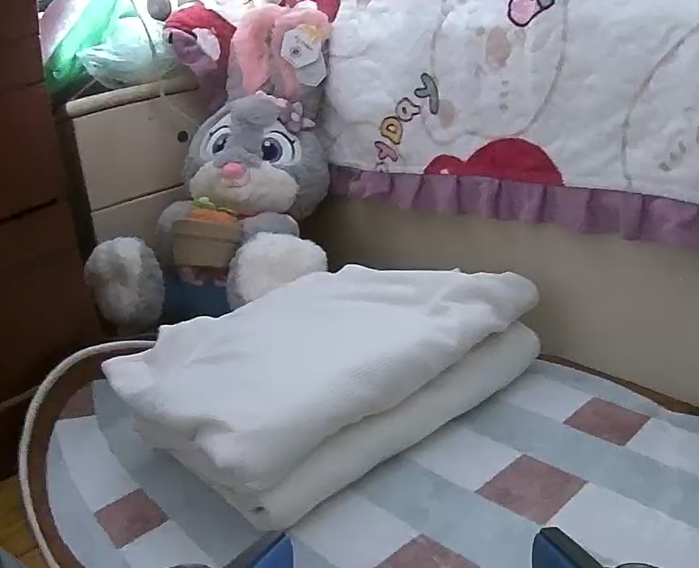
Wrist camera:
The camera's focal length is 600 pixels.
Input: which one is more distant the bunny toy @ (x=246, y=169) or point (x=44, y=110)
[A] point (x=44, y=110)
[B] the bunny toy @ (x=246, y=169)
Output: B
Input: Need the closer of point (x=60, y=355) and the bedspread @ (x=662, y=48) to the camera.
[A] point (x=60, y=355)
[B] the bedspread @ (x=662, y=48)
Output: B
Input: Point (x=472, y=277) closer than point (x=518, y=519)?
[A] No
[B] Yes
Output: A
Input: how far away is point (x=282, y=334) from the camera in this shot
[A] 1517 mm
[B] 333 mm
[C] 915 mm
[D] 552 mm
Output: D
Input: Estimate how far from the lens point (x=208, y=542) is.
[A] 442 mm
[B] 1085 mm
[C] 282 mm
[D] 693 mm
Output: A
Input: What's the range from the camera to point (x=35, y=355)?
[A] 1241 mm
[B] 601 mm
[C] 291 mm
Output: B
